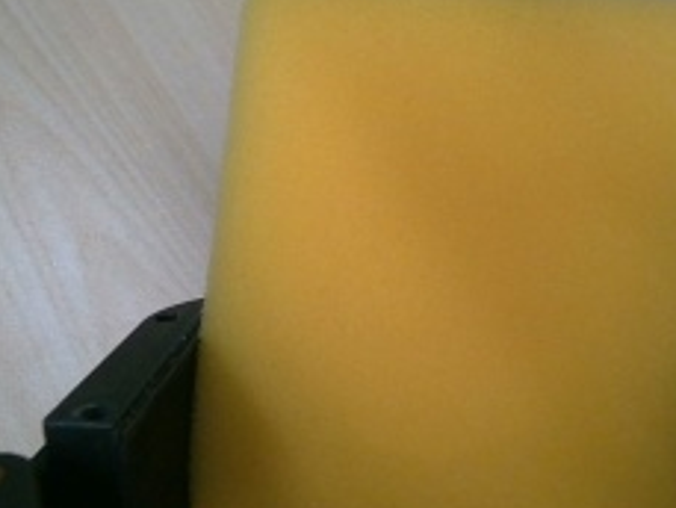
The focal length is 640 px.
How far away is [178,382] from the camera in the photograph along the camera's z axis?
79mm

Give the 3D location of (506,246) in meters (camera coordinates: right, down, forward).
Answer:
(0.021, -0.001, 0.079)

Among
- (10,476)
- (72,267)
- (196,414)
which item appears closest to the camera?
(10,476)

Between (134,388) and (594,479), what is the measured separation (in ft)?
0.181

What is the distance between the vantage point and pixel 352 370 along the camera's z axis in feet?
0.263

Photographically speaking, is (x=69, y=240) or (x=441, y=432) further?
(x=69, y=240)

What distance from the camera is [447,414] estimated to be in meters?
0.078

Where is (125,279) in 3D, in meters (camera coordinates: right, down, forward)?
(-0.052, 0.006, 0.162)

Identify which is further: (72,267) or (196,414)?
(72,267)

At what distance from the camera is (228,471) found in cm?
8.2

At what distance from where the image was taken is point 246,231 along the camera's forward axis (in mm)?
85

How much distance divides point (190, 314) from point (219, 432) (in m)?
0.018

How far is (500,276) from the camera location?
79mm

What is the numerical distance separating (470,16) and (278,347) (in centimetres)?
5.0

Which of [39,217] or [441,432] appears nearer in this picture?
[441,432]

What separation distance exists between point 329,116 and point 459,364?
0.036 m

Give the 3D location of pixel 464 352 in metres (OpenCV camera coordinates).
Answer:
(0.016, 0.012, 0.078)

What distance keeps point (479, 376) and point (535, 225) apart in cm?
2.0

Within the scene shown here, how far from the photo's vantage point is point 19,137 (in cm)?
17.3

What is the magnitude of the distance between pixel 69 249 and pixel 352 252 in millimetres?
108

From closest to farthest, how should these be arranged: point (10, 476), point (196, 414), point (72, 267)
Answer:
point (10, 476) < point (196, 414) < point (72, 267)

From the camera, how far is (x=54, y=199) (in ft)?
0.553

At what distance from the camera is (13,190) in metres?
0.170
